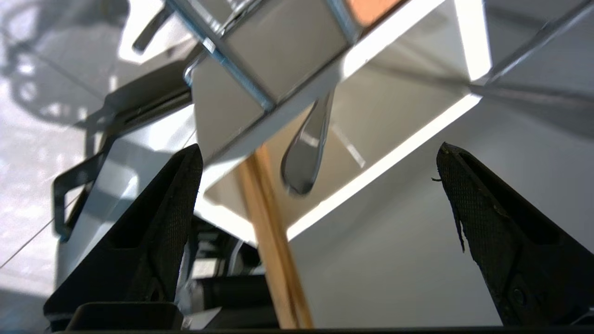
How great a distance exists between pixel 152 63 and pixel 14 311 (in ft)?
2.970

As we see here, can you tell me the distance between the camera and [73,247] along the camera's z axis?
22.20 inches

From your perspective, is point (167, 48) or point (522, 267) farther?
point (167, 48)

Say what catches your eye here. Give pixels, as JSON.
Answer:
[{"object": "silver spoon", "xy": [303, 158]}, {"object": "wooden chopsticks", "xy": [269, 232]}, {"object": "cutlery cup", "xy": [371, 176]}]

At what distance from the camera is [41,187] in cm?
71.4

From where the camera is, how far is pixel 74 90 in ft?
2.021

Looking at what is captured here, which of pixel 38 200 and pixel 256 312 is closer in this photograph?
pixel 256 312

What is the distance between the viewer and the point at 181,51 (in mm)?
633

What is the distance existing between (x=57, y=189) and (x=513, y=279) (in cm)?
62.0

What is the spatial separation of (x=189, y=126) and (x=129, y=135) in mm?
90

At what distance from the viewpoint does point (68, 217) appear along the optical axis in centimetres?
54.2

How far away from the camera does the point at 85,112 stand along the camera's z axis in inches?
25.36

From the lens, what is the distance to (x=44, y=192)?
0.724 m

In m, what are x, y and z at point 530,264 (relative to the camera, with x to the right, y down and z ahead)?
(0.056, 0.022, 0.070)

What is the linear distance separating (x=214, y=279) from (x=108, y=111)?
453mm

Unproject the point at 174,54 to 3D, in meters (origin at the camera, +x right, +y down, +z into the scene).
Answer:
(-0.257, -0.247, 0.631)

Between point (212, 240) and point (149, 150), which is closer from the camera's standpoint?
point (149, 150)

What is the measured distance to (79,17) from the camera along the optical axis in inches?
21.93
